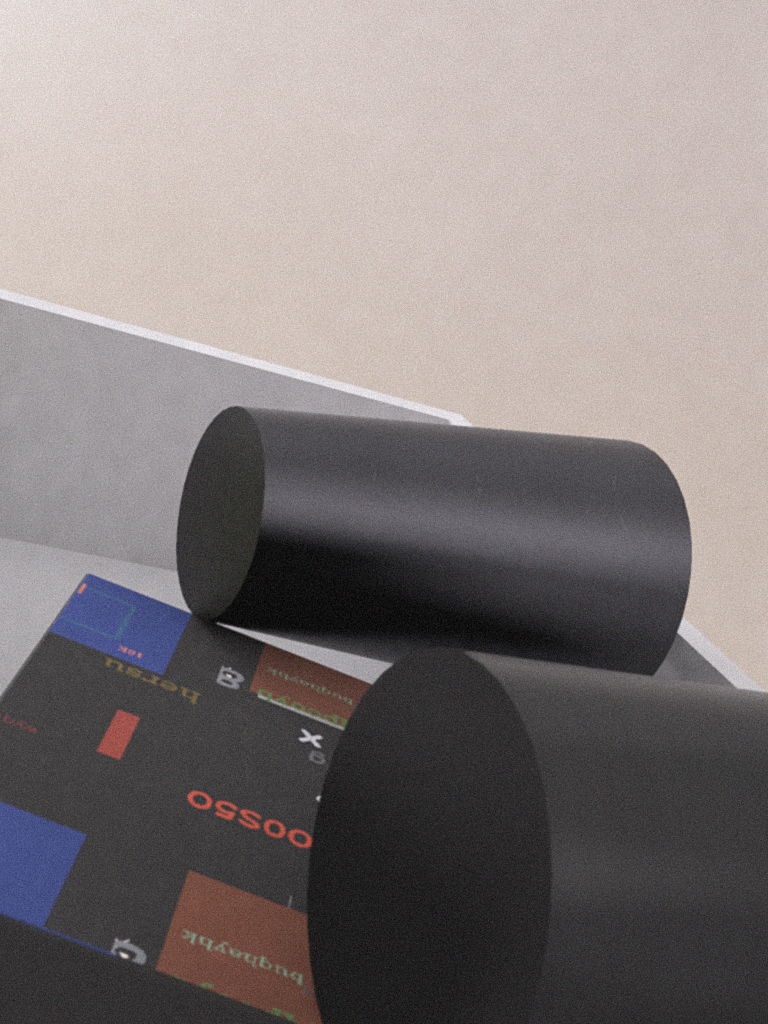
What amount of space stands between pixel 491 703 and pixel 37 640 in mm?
245

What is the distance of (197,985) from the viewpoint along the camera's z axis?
0.241 metres

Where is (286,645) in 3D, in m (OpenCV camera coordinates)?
(-0.030, 0.041, 0.499)

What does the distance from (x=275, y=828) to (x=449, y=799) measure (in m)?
0.078

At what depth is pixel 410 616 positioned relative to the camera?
0.360 m

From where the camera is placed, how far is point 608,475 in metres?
0.383

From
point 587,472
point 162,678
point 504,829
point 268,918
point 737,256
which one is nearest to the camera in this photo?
point 504,829

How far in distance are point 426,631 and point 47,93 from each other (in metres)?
0.577

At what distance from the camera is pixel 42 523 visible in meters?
0.494

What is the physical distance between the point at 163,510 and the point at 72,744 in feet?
0.724

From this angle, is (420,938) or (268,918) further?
(268,918)

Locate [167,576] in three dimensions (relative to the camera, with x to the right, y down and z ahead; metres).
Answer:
(-0.068, 0.020, 0.513)

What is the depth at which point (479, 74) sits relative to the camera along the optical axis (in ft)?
2.669

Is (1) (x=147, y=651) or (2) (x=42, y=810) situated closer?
(2) (x=42, y=810)

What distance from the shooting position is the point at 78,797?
0.906ft

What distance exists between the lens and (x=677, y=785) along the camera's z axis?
0.705 ft

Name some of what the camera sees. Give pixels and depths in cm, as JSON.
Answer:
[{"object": "mug", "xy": [542, 849], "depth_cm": 20.2}]

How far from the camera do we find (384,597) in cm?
35.5
